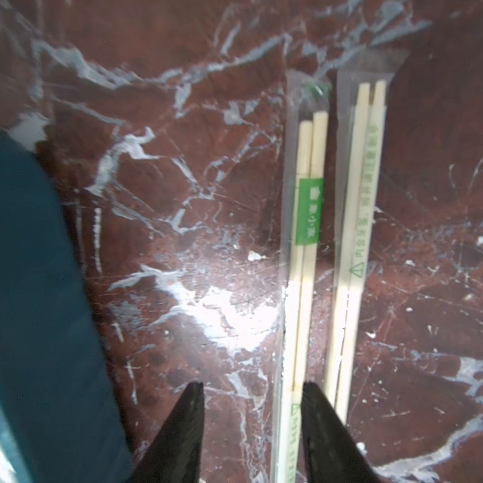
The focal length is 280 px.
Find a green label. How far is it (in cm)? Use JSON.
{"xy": [311, 186], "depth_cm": 11.7}
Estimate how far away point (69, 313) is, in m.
0.127
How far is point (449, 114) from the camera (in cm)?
11.1
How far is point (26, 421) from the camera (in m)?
0.096
